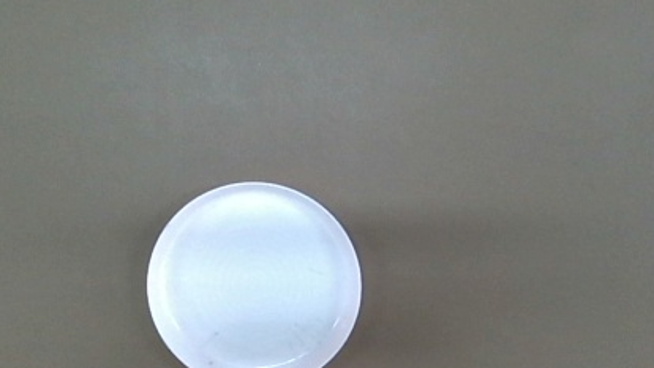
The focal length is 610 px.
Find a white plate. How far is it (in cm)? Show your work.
Pixel: (251, 281)
Opposite edges: (179, 212), (328, 360)
Size in pixels = √((328 - 179)² + (360 - 212)²) = 210 px
Real size ≈ 18.4 cm
Distance = focal length · real size / size in pixels = 610 · 18.4 / 210 = 53.4 cm
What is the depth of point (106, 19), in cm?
49.9
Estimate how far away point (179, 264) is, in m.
0.537
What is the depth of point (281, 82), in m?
0.514
